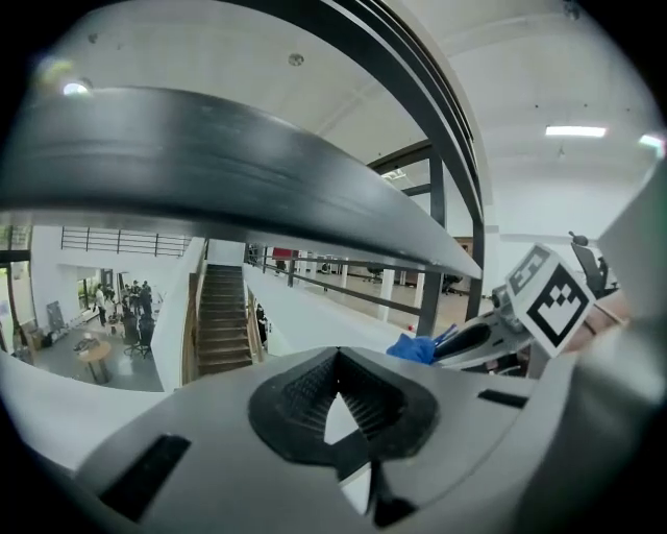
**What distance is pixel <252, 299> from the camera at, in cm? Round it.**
361

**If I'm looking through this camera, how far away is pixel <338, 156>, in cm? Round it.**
14

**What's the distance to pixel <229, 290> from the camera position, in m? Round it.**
4.24

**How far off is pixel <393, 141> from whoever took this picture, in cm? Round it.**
307

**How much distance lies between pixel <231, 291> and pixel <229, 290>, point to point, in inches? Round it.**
3

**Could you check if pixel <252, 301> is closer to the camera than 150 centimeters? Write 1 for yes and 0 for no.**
0

